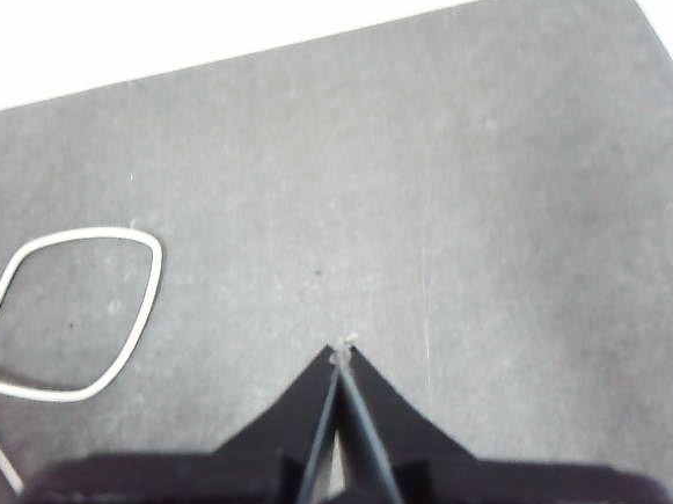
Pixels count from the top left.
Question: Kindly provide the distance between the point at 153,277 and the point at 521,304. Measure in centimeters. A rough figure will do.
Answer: 33

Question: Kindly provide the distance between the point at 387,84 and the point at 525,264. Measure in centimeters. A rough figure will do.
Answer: 24

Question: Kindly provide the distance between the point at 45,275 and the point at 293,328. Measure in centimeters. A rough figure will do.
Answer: 25

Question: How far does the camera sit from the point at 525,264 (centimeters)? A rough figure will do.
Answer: 44

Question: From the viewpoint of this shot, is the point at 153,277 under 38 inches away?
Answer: yes

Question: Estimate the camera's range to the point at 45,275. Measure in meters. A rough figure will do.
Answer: 0.51

